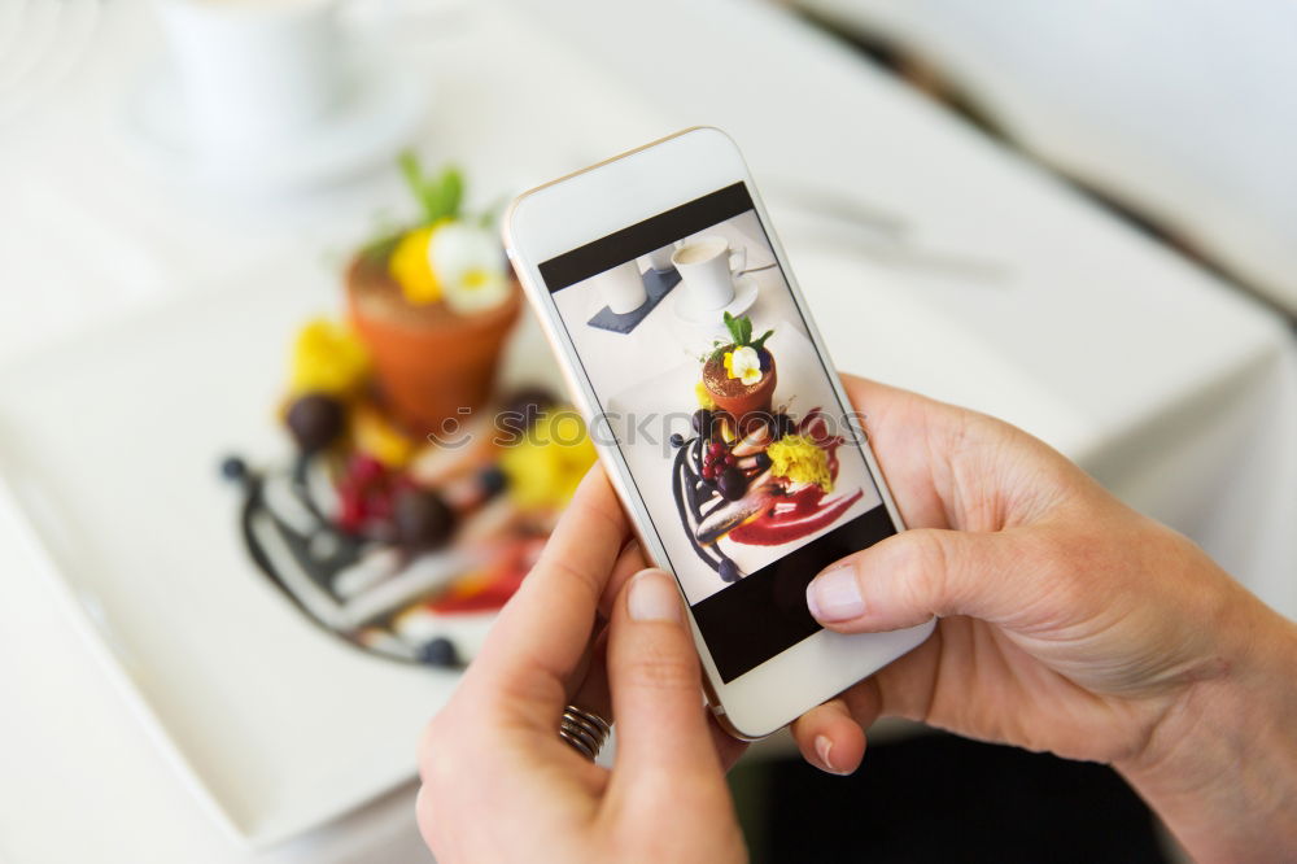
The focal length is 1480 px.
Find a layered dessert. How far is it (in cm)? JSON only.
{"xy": [435, 308], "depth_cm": 49.4}
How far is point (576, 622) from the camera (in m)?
0.357
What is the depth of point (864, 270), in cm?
55.2
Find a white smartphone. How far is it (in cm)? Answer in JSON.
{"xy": [711, 413], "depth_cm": 38.5}
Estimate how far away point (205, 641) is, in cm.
44.4
